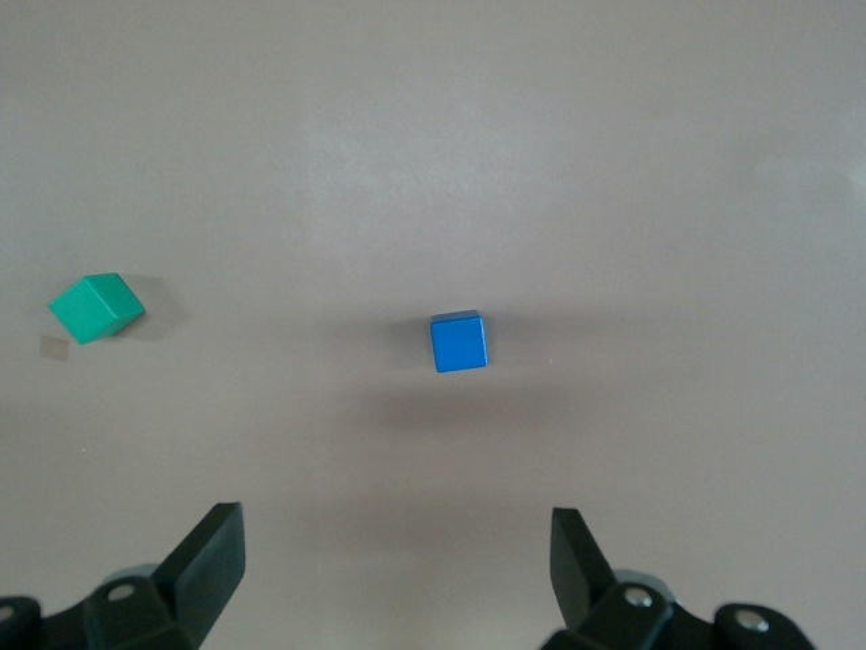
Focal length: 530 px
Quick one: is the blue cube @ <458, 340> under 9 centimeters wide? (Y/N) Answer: Y.
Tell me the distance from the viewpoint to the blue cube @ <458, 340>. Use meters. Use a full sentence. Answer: The blue cube @ <458, 340> has a depth from the camera of 0.503 meters.
